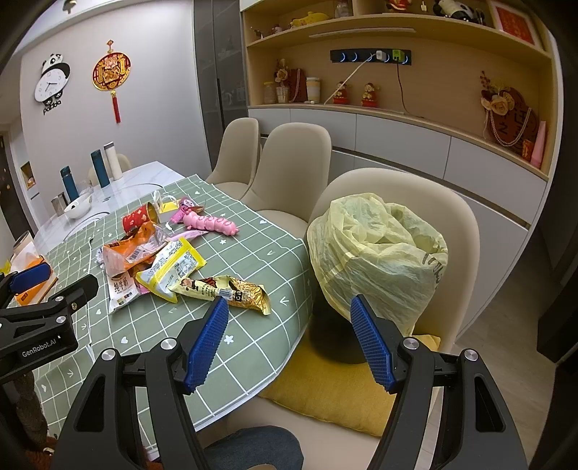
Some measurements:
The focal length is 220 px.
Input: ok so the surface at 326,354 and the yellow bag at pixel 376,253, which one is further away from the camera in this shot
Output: I'd go with the surface at 326,354.
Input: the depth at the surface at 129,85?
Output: Approximately 119.2 cm.
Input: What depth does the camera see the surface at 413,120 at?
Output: 65.2 cm, roughly.
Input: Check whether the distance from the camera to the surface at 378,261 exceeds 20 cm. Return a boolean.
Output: True
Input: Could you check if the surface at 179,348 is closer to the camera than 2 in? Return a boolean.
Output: False
